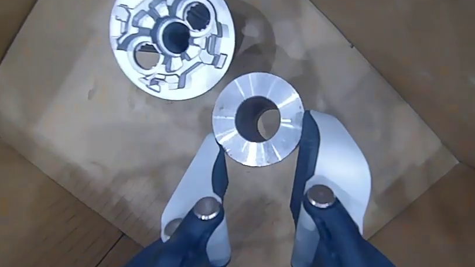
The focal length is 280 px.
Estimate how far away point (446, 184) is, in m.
0.199
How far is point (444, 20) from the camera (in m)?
0.082
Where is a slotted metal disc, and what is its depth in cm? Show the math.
Position in the image: (170, 46)
Endpoints: (109, 33), (234, 33)
Apparent span = 234 - 109 = 125 px
Physical span ≈ 5.7 cm
Distance = focal length · physical span / apparent span = 280 · 5.7 / 125 = 12.8 cm
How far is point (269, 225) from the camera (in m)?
0.219
